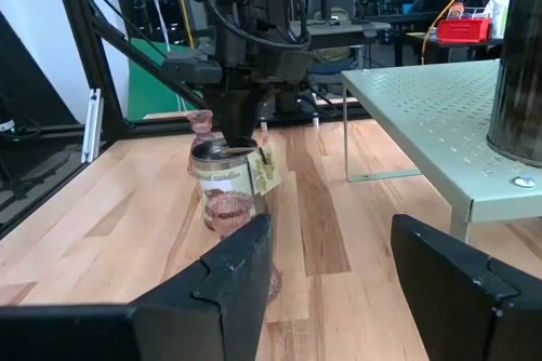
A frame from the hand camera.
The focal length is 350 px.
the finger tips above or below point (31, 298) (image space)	above
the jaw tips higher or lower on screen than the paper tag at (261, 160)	lower
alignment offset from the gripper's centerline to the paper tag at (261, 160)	2.2 in left, 3.0 in down
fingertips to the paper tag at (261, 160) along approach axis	10.9 in
